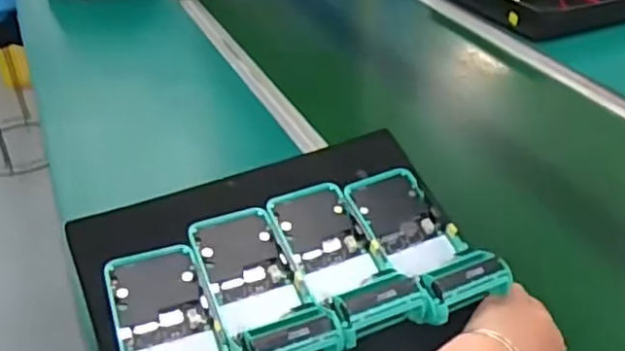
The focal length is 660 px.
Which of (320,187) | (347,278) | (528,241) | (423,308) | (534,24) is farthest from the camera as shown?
(534,24)

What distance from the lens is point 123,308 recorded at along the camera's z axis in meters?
0.528

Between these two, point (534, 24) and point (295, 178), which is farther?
point (534, 24)

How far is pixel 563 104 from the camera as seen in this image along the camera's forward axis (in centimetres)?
94.2

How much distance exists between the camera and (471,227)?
0.768m

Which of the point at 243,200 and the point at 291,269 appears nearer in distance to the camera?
the point at 291,269

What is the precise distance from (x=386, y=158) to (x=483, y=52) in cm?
53.3

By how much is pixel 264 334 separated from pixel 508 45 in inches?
31.31

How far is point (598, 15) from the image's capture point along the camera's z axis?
114.3 cm

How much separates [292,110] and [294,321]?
47.3 centimetres

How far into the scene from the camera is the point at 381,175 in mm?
642

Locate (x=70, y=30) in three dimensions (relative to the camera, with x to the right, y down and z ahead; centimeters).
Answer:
(-46.6, -27.9, 129.9)

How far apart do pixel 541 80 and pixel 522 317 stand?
1.931ft

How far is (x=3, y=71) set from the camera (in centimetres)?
234.7

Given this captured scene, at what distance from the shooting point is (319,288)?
552 millimetres

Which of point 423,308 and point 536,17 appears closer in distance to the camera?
point 423,308

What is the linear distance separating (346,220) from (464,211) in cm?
23.7

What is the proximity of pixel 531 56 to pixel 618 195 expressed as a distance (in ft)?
1.122

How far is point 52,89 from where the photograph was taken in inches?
45.36

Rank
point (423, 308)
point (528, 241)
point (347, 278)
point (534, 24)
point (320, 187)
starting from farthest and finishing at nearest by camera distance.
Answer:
point (534, 24)
point (528, 241)
point (320, 187)
point (347, 278)
point (423, 308)

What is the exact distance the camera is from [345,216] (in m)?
0.610

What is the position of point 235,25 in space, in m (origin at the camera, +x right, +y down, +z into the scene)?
(-0.210, -0.412, 1.830)

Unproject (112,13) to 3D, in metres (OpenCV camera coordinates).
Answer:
(-0.404, -0.328, 1.360)
